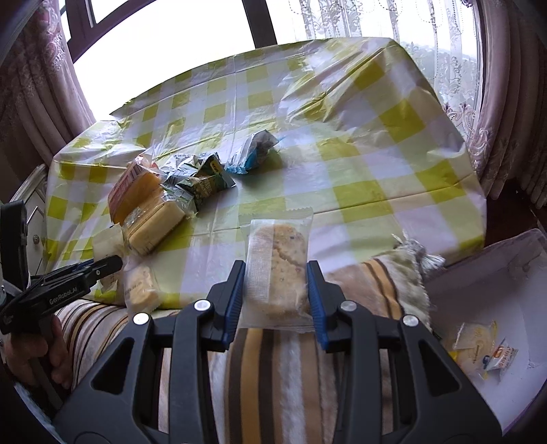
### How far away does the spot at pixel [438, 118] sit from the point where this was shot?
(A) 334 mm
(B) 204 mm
(B)

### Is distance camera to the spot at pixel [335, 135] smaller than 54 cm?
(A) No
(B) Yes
(B)

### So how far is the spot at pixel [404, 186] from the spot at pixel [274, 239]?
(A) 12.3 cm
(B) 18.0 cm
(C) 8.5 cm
(B)

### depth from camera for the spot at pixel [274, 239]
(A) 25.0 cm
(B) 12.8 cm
(B)

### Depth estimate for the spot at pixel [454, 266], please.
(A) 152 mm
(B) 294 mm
(A)

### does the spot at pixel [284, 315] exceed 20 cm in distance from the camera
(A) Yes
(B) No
(B)

